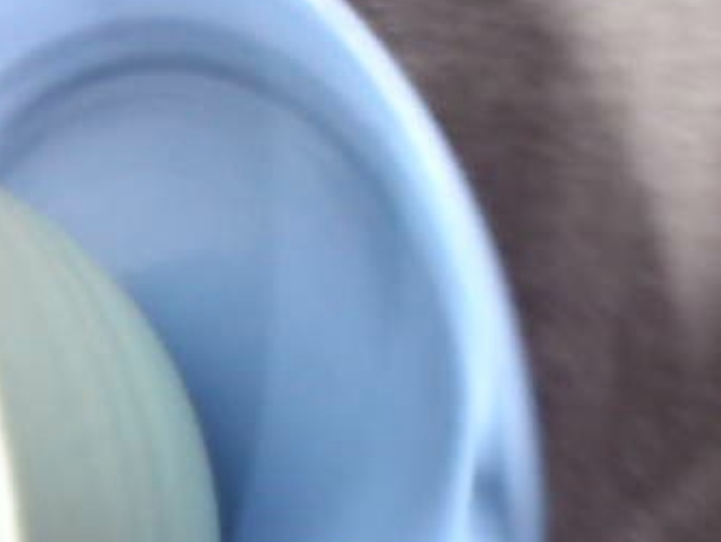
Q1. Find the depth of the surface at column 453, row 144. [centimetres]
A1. 15.1

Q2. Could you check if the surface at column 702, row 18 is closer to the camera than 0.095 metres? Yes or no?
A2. no

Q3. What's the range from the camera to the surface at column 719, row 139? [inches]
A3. 5.0

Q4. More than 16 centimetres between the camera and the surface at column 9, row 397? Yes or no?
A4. no

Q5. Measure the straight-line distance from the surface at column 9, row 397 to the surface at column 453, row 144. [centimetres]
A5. 7.2

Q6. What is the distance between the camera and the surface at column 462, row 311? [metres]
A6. 0.136

